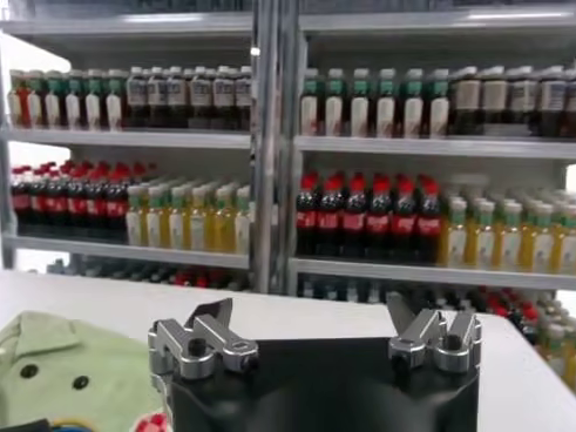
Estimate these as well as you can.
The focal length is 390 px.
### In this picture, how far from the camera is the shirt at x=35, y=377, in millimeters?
It's about 374 mm away.

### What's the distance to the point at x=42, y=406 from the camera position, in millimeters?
It's 356 mm away.

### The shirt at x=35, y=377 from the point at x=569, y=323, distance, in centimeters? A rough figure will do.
About 127 cm, straight-line.

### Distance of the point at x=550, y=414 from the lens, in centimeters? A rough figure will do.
Maybe 40 cm.

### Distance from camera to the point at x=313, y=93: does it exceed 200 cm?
no

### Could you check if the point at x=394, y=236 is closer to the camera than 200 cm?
yes

